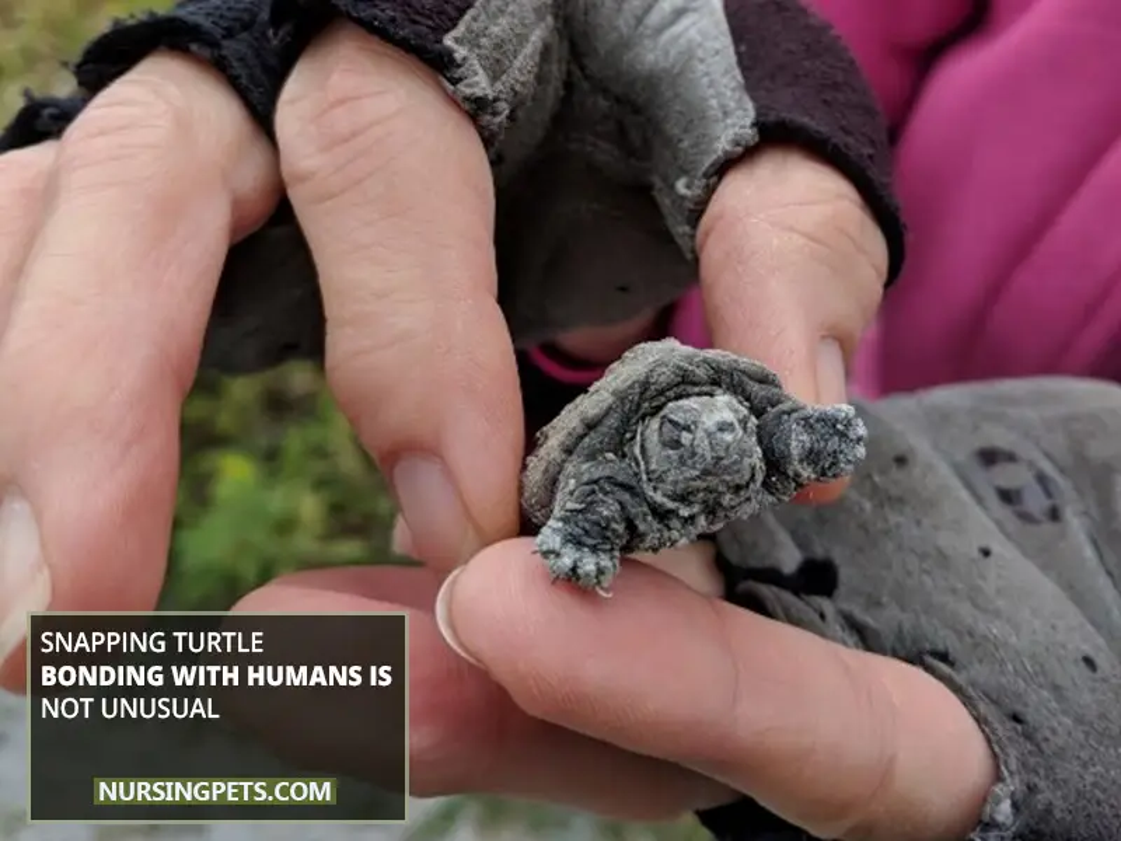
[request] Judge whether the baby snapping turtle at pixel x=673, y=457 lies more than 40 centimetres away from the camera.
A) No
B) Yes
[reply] A
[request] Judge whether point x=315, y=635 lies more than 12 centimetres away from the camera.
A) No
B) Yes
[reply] B
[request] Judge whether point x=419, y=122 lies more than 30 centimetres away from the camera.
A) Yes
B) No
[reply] B
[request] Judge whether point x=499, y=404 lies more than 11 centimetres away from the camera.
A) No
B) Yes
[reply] B
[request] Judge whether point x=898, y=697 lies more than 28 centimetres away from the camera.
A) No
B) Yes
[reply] A
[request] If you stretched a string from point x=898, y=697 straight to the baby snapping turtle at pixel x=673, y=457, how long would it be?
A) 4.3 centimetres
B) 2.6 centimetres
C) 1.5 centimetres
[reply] A
